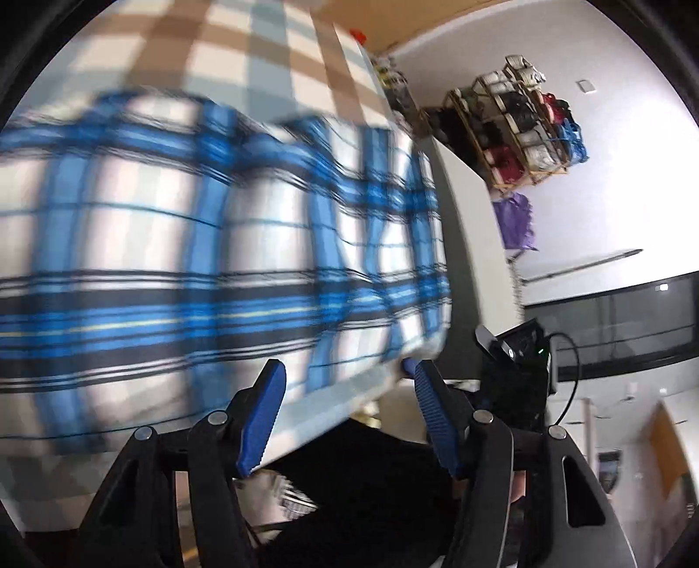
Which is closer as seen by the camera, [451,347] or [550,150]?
[451,347]

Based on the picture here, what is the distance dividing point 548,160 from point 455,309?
1.09 metres

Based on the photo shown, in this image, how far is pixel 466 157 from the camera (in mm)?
1145

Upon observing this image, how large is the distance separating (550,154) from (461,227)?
1.05 m

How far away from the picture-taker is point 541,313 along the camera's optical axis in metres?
1.73

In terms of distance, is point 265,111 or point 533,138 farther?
point 533,138

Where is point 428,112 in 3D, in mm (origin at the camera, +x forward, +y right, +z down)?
(1163, 434, -1010)

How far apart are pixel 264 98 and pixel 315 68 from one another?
0.398 ft

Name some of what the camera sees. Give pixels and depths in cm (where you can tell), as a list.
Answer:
- purple bag (516,219): 100.0 cm
- checked tablecloth (262,53)

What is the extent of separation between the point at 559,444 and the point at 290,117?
280 millimetres

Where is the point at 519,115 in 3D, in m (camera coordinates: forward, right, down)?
(0.810, 0.761, -0.817)

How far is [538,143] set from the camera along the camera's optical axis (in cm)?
83.4

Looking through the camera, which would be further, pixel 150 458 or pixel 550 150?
pixel 550 150

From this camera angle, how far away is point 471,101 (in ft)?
3.20

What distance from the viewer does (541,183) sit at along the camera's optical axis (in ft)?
3.47

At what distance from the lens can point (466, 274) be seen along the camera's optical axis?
33.5cm

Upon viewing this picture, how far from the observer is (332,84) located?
0.840ft

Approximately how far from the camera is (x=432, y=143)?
0.33m
